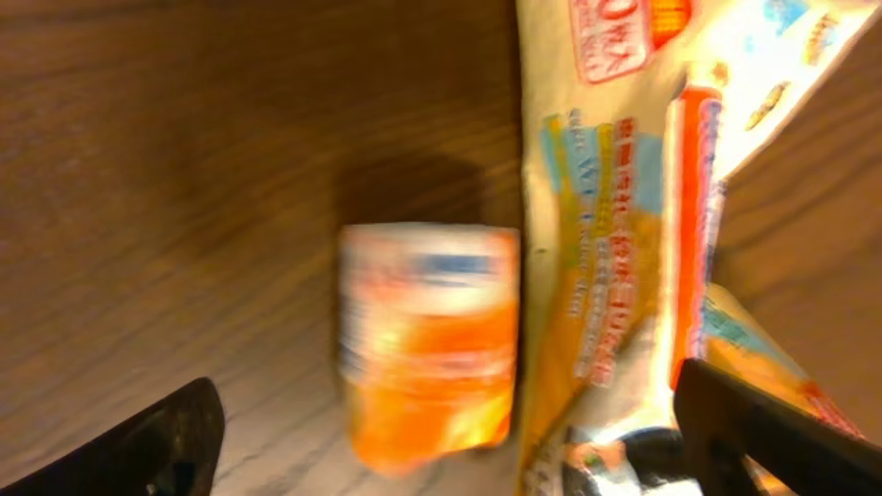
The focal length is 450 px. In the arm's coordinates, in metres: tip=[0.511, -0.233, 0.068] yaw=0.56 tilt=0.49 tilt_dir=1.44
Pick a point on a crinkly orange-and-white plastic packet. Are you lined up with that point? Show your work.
Crinkly orange-and-white plastic packet: pixel (669, 81)
Going straight down, the gripper lands at: (393, 356)
Error right in the image: about 0.074 m
Error up in the image: about 0.080 m
Image right, in the arm's axes = (cos(yaw), sin(yaw)) = (cos(0.56), sin(0.56)) = (0.847, 0.531)
Image up, in the arm's axes = (-sin(yaw), cos(yaw)) = (-0.531, 0.847)
Move = error right * image right + error up * image up = 0.074 * (0.847, 0.531) + 0.080 * (-0.531, 0.847) = (0.020, 0.107) m
Goal = tip + move = (0.511, -0.233) + (0.020, 0.107) = (0.531, -0.126) m
Length of the move = sqrt(0.020^2 + 0.107^2) = 0.109 m
Lined up (within 0.02 m)? 0.109 >= 0.02, so no
